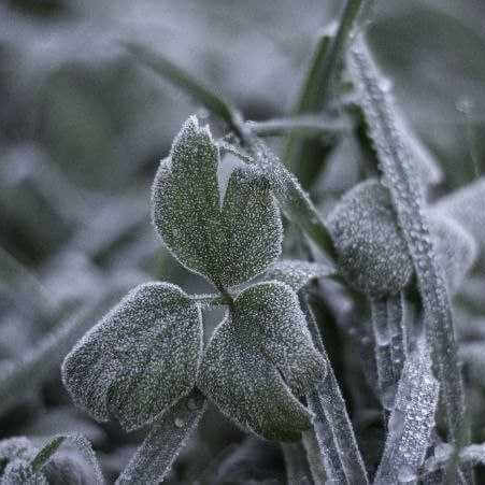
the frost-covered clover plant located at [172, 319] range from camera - 106 millimetres.
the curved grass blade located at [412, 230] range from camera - 114 millimetres.
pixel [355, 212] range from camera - 115 millimetres.
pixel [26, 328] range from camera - 147 millimetres.
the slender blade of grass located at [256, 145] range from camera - 112 millimetres.
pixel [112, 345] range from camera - 105 millimetres.
